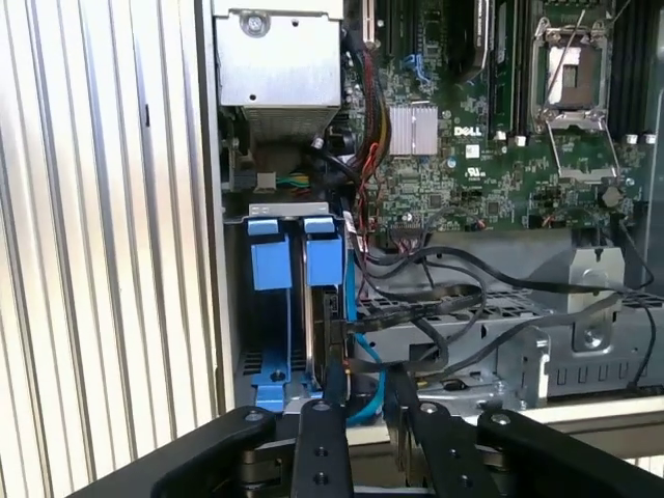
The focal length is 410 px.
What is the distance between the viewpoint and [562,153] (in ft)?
1.30

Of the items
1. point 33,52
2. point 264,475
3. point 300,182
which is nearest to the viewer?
point 264,475

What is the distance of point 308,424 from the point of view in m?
0.10

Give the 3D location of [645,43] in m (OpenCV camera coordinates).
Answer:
(0.298, -0.201, 0.386)

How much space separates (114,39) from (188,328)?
25.1 cm

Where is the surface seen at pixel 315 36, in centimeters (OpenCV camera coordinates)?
(-0.8, -11.1, 20.9)

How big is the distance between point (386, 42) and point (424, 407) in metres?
0.33

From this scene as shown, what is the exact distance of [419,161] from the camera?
37.4 centimetres

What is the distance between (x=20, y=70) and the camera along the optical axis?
0.32m

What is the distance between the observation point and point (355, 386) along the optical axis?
25.5 centimetres

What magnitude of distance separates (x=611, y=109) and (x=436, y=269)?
9.00 inches

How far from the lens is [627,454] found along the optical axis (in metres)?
0.27

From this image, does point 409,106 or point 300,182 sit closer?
point 300,182

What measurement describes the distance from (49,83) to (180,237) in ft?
0.52

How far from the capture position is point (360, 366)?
9.60 inches

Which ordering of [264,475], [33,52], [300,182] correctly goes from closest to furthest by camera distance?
[264,475] → [300,182] → [33,52]

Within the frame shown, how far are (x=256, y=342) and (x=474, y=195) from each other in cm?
23.9

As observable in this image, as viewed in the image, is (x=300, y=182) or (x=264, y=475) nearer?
(x=264, y=475)

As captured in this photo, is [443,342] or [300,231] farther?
[443,342]

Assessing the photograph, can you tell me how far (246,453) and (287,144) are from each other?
28.5cm

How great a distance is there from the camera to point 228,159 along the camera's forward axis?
0.24m

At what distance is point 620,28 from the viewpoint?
15.17 inches

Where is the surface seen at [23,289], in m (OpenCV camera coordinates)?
(-0.260, 0.030, 0.343)
